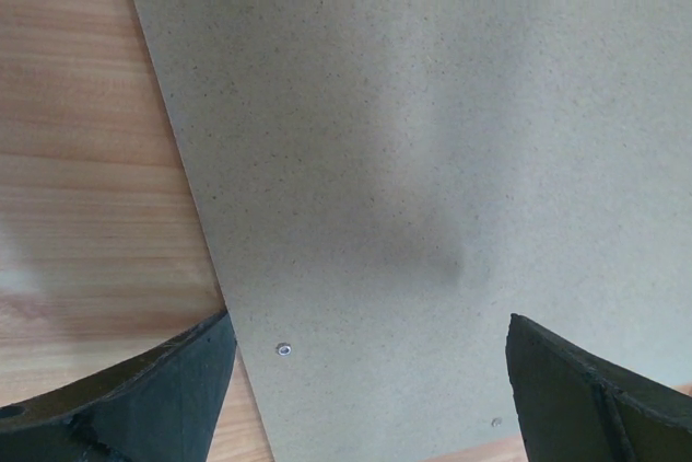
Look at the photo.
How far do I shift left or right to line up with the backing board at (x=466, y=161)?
For the backing board at (x=466, y=161): 3.0 cm right.
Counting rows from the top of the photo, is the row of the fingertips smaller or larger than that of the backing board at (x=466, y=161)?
The row number is larger for the fingertips.
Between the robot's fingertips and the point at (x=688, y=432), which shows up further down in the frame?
In the frame, the point at (x=688, y=432) appears further down.
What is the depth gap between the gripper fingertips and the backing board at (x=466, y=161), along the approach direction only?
I'd say 3.9 cm.
